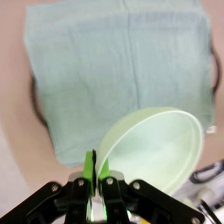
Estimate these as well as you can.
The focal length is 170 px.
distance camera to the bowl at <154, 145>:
0.171 m
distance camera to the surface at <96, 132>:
0.369 m
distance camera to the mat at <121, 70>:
0.341 m
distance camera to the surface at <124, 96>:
0.358 m
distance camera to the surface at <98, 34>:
0.308 m
